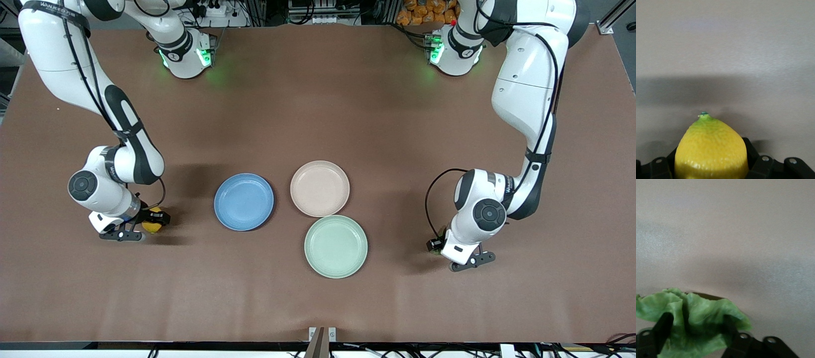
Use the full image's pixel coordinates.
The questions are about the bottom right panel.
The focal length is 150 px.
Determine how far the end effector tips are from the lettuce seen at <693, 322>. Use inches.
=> Looks like 1.4 in.
